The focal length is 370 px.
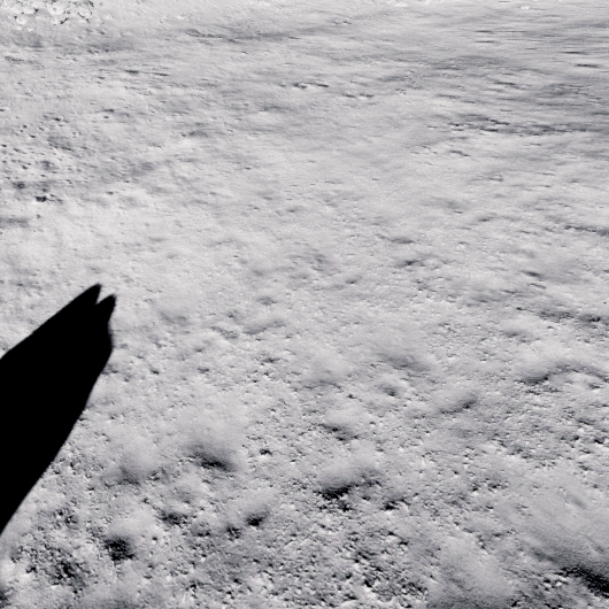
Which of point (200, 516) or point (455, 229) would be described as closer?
point (200, 516)

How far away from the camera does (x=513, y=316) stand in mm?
7990

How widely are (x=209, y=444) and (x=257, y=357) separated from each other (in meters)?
2.11

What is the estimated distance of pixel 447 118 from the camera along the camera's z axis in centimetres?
1538

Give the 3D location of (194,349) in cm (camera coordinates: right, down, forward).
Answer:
(-266, 110, 885)

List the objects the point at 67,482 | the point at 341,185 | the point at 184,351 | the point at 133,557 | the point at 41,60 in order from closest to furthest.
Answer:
the point at 133,557 → the point at 67,482 → the point at 184,351 → the point at 341,185 → the point at 41,60

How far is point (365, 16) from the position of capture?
3062 cm

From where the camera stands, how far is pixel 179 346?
901cm

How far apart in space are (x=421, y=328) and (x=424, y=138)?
953cm

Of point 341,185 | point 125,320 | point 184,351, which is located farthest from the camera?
point 341,185

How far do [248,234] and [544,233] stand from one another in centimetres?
826

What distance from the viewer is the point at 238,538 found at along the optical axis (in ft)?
19.2

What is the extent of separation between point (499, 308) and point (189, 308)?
763 cm

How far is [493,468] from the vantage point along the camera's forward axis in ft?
19.4

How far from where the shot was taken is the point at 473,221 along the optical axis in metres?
10.4

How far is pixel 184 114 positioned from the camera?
18186 millimetres

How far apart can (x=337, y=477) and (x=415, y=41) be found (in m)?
28.7

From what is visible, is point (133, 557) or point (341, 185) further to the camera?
point (341, 185)

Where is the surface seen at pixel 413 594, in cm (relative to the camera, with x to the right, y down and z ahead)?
(145, 388, 492)

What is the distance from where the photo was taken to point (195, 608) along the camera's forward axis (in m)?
5.26

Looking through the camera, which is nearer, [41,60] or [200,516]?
[200,516]

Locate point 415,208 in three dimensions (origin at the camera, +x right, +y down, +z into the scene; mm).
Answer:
(3404, -2949, 11389)

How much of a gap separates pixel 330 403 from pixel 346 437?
747mm
